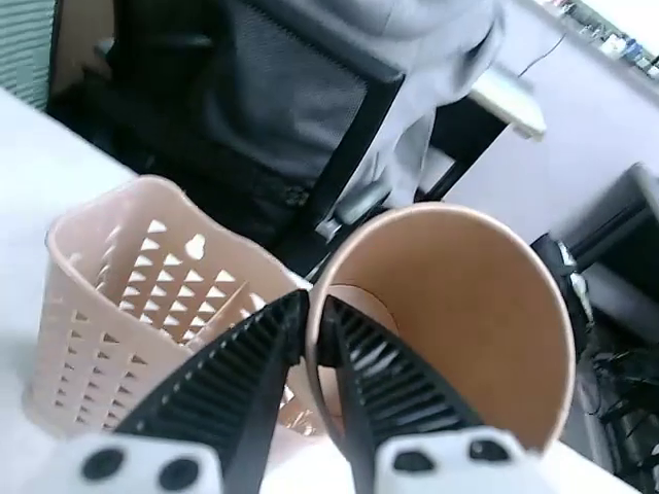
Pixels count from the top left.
What's the depth of the spot at (560, 165) in this frame? Reply in plain English. Answer: From the viewpoint of this photo, the spot at (560, 165) is 180.3 cm away.
What distance separates the spot at (56, 77) from the camera? Reply in plain English. Answer: From where the picture was taken, the spot at (56, 77) is about 92.6 cm away.
Give me the range from the camera to the spot at (26, 341). Reply in plain English. Answer: The depth of the spot at (26, 341) is 34.4 cm.
Range to the spot at (547, 81)? Reply in plain English. Answer: The spot at (547, 81) has a depth from the camera of 166.4 cm.
depth of the spot at (145, 445)
Reply in plain English. Answer: From the look of it, the spot at (145, 445) is 7.5 cm from the camera.
